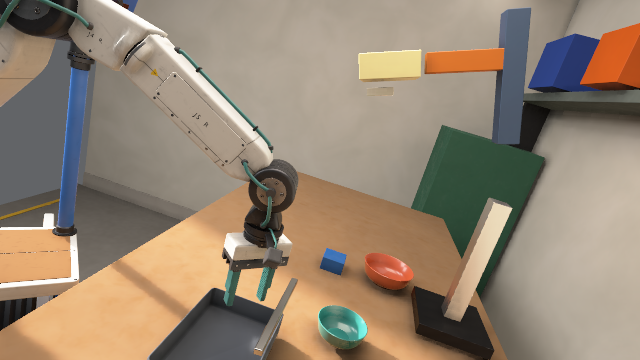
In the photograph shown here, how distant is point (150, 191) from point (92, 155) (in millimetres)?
563

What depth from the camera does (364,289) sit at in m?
1.003

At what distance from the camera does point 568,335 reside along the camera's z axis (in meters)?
1.288

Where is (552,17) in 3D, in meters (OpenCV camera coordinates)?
(1.377, -0.962, 2.123)

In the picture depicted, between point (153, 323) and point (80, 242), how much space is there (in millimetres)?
1974

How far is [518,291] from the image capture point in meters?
1.715

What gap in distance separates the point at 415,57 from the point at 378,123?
1.707 metres

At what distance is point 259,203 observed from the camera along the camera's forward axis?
58.0 centimetres

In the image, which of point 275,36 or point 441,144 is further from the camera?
point 275,36

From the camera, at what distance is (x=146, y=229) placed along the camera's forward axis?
2.608 meters

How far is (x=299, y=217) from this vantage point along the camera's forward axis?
1.368m

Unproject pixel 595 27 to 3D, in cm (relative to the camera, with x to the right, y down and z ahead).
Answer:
(138.4, -76.6, 180.1)

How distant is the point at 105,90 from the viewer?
9.047 ft

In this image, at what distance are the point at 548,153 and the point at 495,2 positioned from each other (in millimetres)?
987

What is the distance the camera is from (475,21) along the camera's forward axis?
7.219 feet

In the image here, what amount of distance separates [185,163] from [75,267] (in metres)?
2.067

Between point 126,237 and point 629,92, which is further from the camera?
point 126,237

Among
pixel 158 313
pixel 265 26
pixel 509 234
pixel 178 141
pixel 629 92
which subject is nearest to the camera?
pixel 158 313

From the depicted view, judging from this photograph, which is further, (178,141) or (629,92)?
(178,141)

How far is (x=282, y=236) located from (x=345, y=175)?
6.281ft

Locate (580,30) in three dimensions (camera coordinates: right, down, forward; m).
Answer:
(1.416, -0.813, 1.949)

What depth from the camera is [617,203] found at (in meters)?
1.259

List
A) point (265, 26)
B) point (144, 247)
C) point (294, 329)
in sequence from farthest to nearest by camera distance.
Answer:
point (265, 26), point (144, 247), point (294, 329)
